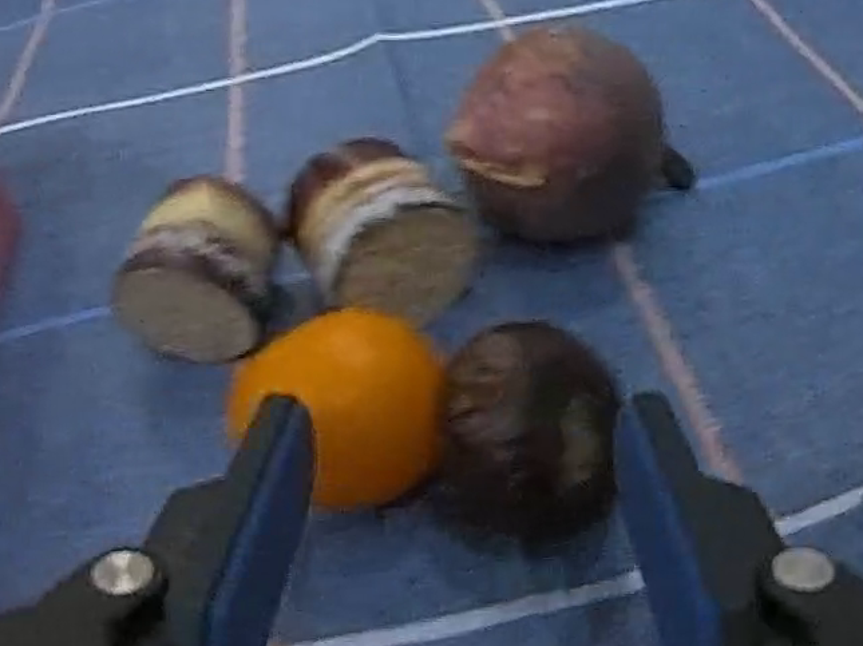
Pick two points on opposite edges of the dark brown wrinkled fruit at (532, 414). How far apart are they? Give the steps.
Real size ≈ 3.7 cm
Opposite edges: (515, 540), (546, 321)
Size in pixels = √((546 − 515)² + (540 − 321)²) = 221 px
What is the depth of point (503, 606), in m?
0.128
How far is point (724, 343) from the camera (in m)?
0.164
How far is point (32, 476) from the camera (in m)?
0.153
